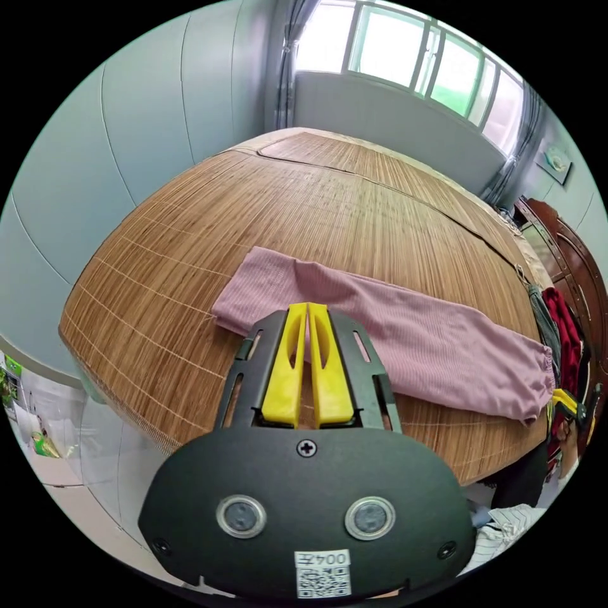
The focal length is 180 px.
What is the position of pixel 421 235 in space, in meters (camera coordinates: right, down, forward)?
(0.386, -0.247, 0.490)

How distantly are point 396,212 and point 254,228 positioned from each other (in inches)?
19.30

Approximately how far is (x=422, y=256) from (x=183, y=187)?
0.812 metres

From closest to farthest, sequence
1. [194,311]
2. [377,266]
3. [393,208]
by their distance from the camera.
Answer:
[194,311] < [377,266] < [393,208]

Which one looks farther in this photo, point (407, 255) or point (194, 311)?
point (407, 255)

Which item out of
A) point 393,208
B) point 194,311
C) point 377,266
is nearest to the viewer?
point 194,311

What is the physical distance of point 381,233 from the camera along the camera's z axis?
0.454m

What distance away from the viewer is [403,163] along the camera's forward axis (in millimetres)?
997

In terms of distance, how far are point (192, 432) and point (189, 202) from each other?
602mm

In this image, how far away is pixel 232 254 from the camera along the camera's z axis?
0.361m

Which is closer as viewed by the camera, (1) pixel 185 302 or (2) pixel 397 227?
(1) pixel 185 302

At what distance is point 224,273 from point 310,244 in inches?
7.95

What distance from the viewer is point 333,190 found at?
1.785ft

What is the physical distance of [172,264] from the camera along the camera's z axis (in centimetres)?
33.1

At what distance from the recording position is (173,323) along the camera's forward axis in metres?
0.274

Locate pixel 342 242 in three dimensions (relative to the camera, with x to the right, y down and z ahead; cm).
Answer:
(8.9, -16.2, 41.2)

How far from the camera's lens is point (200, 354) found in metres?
0.259

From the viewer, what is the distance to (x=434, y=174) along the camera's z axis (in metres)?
1.060

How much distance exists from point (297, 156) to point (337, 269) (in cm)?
75.4

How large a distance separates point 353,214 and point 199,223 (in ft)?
1.444

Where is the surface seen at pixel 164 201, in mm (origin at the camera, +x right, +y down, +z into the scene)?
(-457, -350, 406)

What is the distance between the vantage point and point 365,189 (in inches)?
23.05

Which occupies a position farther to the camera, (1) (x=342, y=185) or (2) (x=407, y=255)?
(1) (x=342, y=185)
